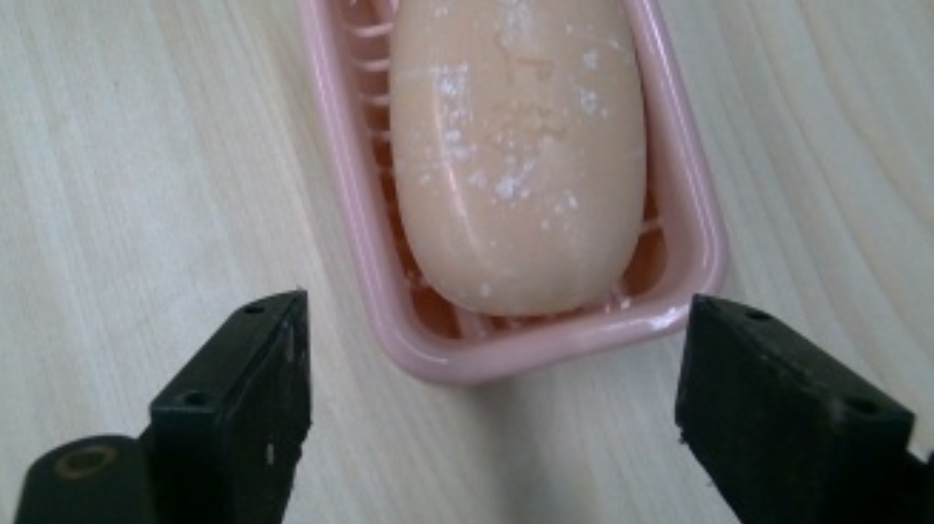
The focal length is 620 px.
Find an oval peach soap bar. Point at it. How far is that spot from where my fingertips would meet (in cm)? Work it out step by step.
Where the fingertips would meet: at (483, 323), depth ~ 11.2 cm
Oval peach soap bar: at (516, 118), depth ~ 13.2 cm
Ahead = object depth - fingertip depth = 13.2 - 11.2 = 2.0 cm
Right of the fingertips ~ 0.9 cm
Down from the fingertips ~ -4.3 cm
Straight-line distance = sqrt(ahead**2 + right**2 + down**2) = sqrt(2.0**2 + 0.9**2 + (-4.3)**2) = 4.8 cm
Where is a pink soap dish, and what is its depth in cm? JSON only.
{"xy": [454, 346], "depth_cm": 13.9}
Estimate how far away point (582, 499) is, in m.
0.17
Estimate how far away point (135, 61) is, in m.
0.18
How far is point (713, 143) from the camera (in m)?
0.18
